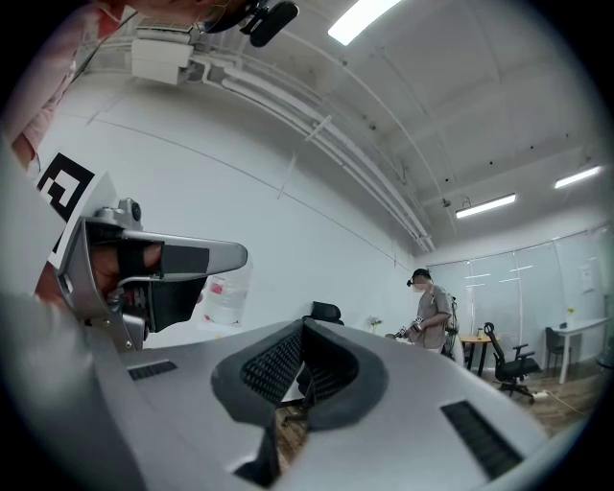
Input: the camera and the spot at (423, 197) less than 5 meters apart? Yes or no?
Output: Yes
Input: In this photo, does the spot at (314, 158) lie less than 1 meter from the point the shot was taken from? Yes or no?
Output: No
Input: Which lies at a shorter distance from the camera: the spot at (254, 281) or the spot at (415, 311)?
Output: The spot at (254, 281), it seems.
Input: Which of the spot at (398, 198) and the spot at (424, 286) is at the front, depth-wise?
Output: It's the spot at (424, 286).
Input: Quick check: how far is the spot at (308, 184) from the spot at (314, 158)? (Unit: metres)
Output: The distance is about 0.51 meters.
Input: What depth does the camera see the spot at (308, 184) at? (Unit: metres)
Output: 1.66 meters.
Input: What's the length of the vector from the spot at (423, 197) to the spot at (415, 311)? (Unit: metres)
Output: Looks like 2.77 meters.
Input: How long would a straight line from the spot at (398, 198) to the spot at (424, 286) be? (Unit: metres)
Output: Somewhere around 1.28 meters.
